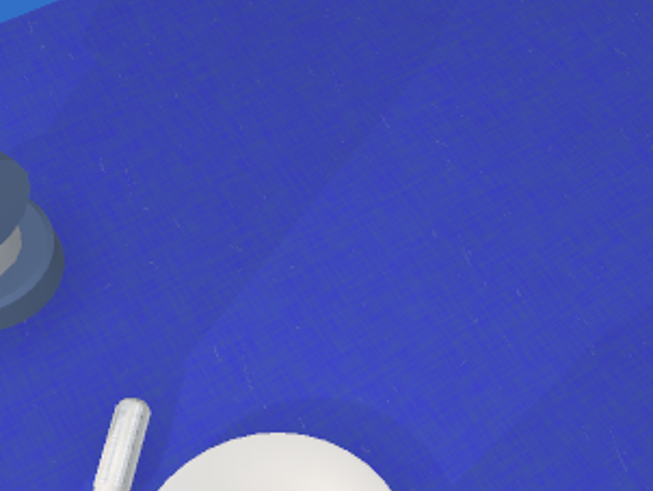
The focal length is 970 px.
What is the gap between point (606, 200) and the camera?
719 mm

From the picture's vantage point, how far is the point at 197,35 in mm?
804

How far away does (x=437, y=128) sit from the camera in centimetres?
75.4

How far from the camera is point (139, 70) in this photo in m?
0.786

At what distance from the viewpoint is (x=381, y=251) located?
0.699m

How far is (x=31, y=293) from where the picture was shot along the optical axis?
2.153 ft
